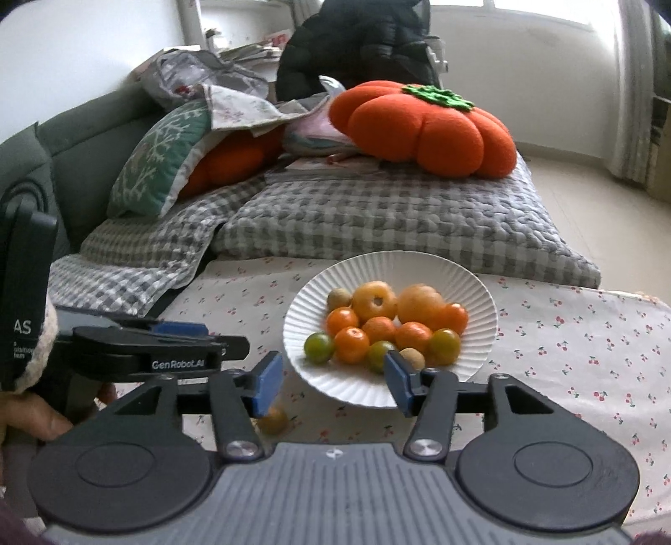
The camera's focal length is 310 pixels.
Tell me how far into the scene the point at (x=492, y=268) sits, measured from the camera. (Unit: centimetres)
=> About 37.6 cm
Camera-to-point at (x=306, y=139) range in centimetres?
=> About 63.8 cm
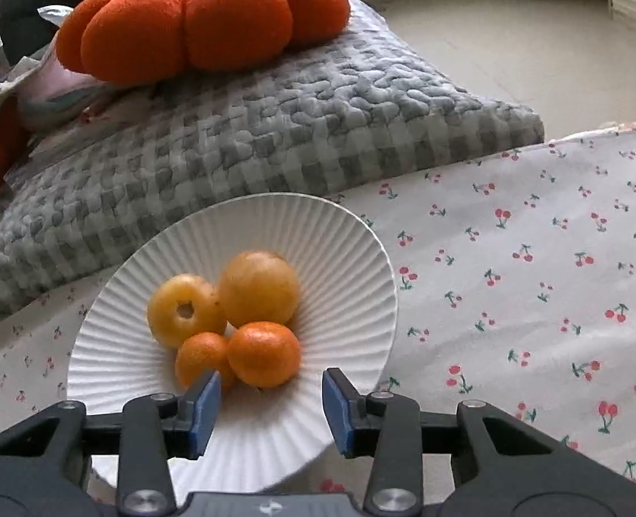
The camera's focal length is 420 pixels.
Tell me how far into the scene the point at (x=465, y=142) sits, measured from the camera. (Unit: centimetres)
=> About 32.6 cm
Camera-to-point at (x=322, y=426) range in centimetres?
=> About 17.8 cm
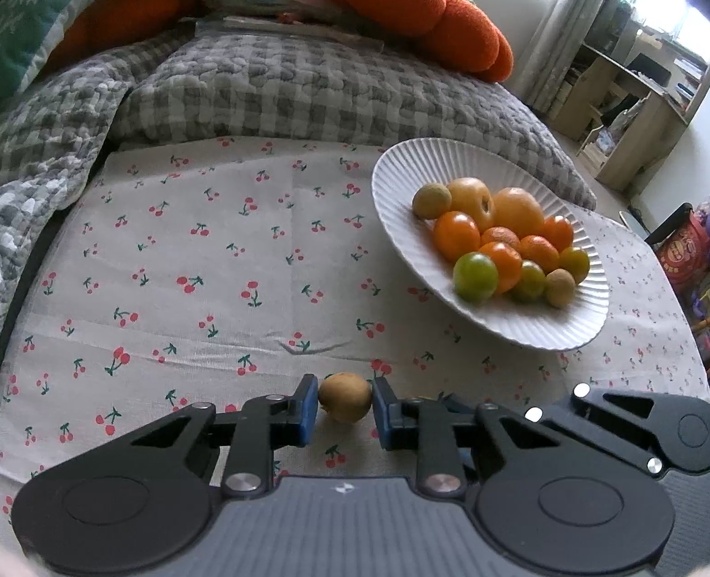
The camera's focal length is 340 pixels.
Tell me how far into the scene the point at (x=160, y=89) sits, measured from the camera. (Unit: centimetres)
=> About 23.7 cm
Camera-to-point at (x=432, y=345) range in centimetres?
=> About 21.0 cm
